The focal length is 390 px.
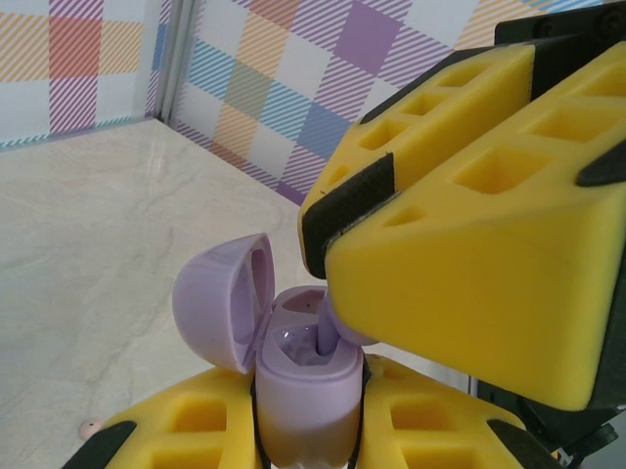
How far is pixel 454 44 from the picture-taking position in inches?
23.16

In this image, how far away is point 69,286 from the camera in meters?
0.402

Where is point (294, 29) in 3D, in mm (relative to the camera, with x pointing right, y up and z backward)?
(-22, 363, -671)

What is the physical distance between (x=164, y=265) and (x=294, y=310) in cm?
42.2

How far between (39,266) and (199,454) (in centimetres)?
43.8

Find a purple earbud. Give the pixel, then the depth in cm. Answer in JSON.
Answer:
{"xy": [325, 330], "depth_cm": 8.0}

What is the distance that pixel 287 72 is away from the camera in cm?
70.7

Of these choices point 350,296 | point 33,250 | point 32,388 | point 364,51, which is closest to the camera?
point 350,296

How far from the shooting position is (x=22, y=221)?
44.3cm

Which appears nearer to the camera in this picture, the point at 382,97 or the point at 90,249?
the point at 90,249

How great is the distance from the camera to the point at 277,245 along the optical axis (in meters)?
0.599

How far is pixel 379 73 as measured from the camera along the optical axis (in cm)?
64.8

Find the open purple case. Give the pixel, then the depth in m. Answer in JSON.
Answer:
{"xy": [305, 385], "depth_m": 0.068}

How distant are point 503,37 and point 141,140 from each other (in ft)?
2.247

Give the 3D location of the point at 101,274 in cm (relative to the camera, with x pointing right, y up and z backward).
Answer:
(-23.2, -4.3, -43.0)

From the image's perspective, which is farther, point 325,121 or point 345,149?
point 325,121

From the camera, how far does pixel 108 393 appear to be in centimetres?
33.5

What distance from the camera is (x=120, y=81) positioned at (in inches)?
27.22

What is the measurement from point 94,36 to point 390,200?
2.319 feet
